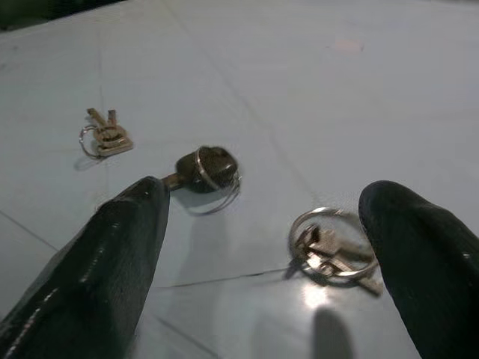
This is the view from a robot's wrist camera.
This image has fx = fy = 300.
Measure the width of the key near x=208, y=170 from the image. Answer in millimetres.

~33 mm

What's the range from the camera to the key near x=208, y=170? Answer in millimetres.

~156 mm

